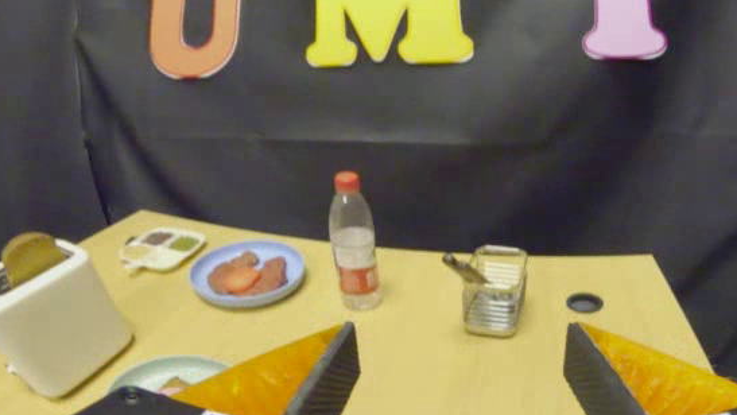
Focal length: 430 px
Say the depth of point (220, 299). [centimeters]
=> 63.6 cm
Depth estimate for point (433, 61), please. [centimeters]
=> 77.4 cm
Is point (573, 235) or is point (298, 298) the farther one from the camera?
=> point (573, 235)
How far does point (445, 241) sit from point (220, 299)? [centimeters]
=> 48.8 cm
